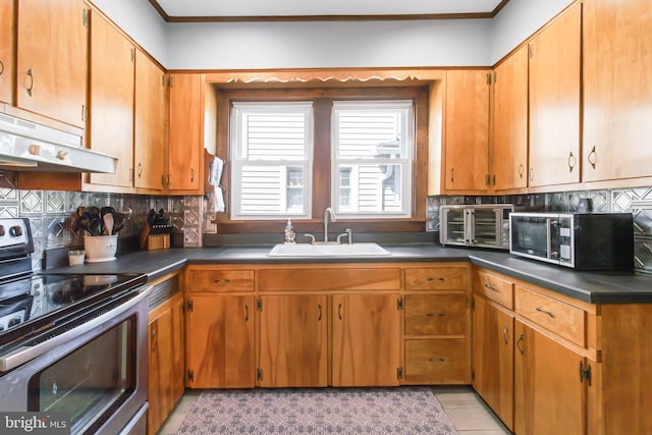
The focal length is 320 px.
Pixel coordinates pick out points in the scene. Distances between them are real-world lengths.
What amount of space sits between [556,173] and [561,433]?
4.17ft

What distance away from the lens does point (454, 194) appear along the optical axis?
8.16 ft

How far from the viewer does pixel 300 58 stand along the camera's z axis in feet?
8.00

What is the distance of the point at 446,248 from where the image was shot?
2.51 meters

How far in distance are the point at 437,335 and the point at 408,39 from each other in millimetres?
2152

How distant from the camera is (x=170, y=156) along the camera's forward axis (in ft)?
8.04

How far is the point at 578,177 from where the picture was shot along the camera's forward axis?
1652 millimetres

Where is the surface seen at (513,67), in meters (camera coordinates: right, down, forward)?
(1.27, -1.01, 2.18)

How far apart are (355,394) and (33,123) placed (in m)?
2.16

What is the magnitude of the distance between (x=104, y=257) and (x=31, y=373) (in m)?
1.17

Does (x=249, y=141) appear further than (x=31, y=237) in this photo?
Yes

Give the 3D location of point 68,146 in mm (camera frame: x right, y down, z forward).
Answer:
(-961, -266, 1206)

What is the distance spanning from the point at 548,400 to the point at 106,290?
6.36ft

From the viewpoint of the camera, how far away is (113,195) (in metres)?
2.26

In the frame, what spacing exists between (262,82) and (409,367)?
7.73 feet

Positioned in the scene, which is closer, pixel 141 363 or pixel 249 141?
pixel 141 363

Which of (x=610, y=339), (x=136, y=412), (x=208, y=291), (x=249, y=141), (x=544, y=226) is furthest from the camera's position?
(x=249, y=141)

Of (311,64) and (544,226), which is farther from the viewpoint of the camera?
(311,64)

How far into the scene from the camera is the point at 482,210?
235 centimetres

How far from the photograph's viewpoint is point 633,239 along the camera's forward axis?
1.57 m

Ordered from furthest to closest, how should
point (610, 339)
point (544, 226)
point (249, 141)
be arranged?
point (249, 141) → point (544, 226) → point (610, 339)

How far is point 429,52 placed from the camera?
2.43 metres

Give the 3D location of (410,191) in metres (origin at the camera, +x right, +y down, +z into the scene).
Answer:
(0.74, -0.23, 2.83)
